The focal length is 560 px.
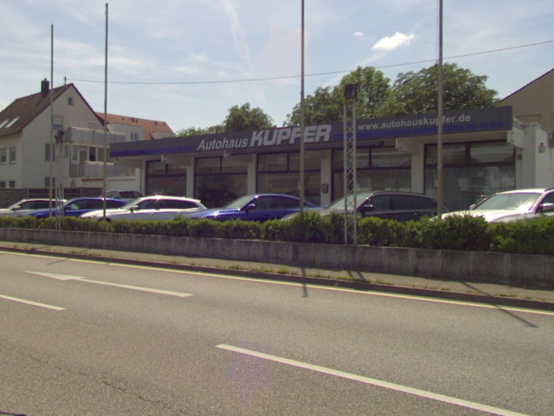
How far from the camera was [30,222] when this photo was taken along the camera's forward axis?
18.0m

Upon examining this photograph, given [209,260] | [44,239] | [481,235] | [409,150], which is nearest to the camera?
[481,235]

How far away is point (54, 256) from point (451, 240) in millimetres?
9821

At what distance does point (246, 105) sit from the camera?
189 ft

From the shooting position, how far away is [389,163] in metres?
26.3

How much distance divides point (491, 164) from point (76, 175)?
33564mm

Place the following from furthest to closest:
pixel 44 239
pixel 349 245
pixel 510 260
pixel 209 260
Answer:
pixel 44 239 → pixel 209 260 → pixel 349 245 → pixel 510 260

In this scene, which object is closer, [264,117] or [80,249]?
[80,249]

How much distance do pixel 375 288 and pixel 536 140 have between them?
14239 mm

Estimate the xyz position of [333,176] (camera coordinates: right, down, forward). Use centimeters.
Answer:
(238, -133, 2503)

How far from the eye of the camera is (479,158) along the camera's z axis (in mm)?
22154

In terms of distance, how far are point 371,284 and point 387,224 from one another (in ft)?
6.69

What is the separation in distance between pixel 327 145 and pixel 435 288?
46.5ft

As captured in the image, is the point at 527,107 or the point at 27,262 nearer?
the point at 27,262

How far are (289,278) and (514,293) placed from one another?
353 centimetres

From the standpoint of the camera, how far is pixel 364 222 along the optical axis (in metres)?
10.9

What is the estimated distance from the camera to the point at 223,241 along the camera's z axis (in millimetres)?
12715

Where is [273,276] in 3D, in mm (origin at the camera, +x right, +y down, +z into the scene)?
(-99, 1194, 10166)

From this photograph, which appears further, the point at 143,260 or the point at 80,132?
the point at 80,132

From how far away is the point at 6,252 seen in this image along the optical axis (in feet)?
51.6

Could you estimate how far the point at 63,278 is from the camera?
10.3 metres

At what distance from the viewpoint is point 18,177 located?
4484 cm

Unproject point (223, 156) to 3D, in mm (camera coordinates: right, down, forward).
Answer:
(-2714, -2515, 27599)
